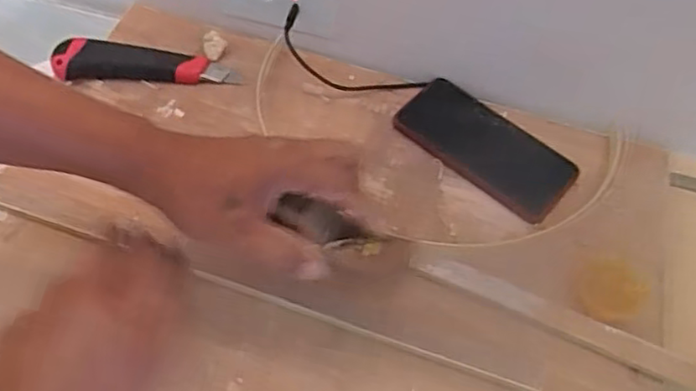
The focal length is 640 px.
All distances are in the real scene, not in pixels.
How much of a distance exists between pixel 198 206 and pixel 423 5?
275 mm

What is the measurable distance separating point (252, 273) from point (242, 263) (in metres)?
0.011

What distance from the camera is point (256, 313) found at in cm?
47.3

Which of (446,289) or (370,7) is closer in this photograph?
(446,289)

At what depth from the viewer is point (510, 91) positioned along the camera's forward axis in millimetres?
587

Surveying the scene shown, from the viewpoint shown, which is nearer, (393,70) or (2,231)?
(2,231)

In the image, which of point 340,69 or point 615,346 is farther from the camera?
point 340,69

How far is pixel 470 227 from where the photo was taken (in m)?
0.528

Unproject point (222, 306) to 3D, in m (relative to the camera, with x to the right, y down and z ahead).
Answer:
(-0.092, 0.081, 0.472)

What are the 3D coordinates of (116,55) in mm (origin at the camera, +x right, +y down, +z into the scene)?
(-211, -127, 587)

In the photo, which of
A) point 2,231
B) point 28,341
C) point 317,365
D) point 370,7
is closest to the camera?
point 28,341

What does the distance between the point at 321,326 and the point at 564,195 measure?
0.762ft

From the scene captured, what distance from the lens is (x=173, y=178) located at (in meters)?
0.379

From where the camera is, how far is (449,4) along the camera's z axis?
1.741 ft

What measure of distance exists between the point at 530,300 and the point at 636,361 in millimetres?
84

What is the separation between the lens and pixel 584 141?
0.579m

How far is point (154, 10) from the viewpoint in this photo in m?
0.642

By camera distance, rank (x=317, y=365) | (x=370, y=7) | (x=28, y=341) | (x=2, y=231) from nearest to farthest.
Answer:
1. (x=28, y=341)
2. (x=317, y=365)
3. (x=2, y=231)
4. (x=370, y=7)

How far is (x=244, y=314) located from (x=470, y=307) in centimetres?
16.8

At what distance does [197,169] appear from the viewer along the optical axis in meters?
0.381

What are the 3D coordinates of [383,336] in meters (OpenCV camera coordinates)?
(0.026, 0.103, 0.468)

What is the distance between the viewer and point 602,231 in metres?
0.525

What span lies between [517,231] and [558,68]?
5.79 inches
